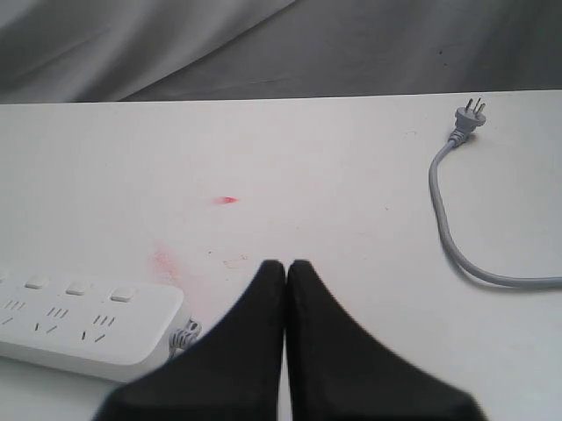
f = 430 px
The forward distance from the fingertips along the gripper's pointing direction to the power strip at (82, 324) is 0.162 m.
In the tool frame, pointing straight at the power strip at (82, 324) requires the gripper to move down.
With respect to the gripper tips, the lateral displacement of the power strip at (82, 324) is 0.142 m to the left.
